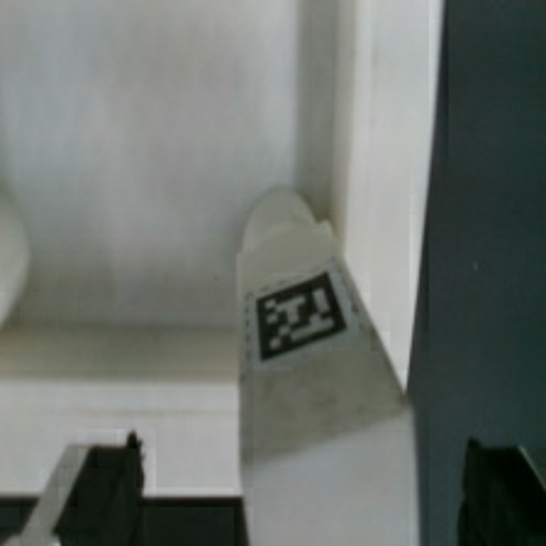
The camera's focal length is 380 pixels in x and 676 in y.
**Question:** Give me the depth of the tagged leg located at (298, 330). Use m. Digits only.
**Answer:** 0.091

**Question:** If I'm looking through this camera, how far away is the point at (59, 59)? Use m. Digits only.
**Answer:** 0.134

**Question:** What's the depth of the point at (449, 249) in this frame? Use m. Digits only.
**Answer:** 0.167

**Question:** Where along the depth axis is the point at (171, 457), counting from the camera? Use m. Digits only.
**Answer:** 0.139

